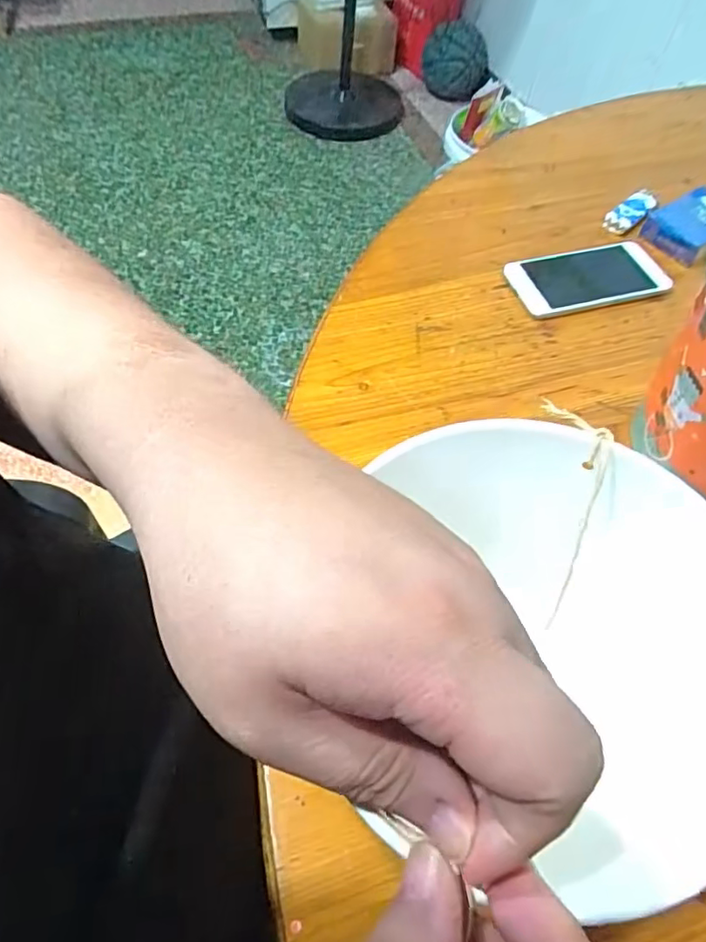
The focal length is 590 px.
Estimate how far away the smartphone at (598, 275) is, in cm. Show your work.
Edge pixels: (514, 293), (657, 264)
Real size across the line of sight ≈ 12.2 cm
Size in pixels = √((657 - 514)² + (293 - 264)²) = 146 px
Distance = focal length × real size / size in pixels = 590 × 12.2 / 146 = 49.3 cm
